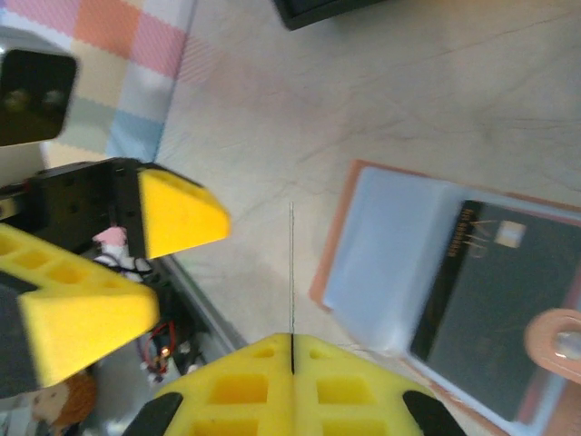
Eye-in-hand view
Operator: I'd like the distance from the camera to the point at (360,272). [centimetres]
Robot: The point at (360,272) sits about 21cm away.
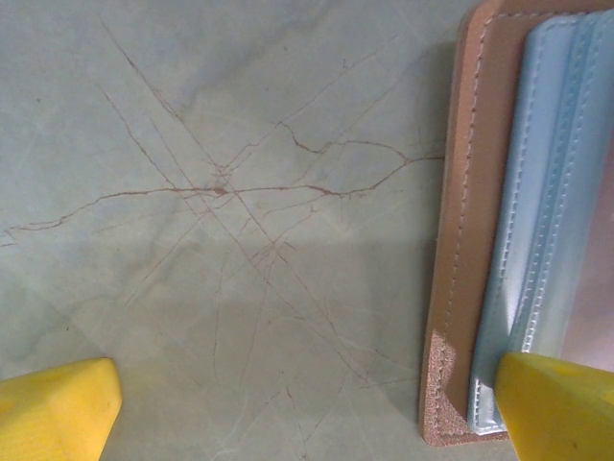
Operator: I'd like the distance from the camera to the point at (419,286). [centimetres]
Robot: The point at (419,286) sits about 9cm away.
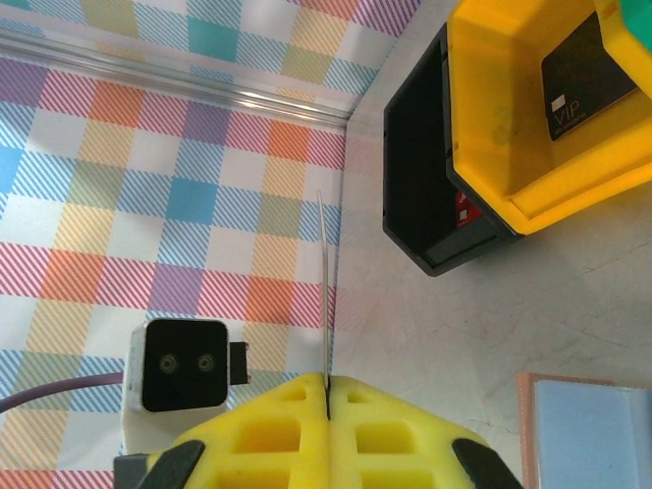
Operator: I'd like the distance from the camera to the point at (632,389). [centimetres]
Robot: The point at (632,389) sits about 20cm away.
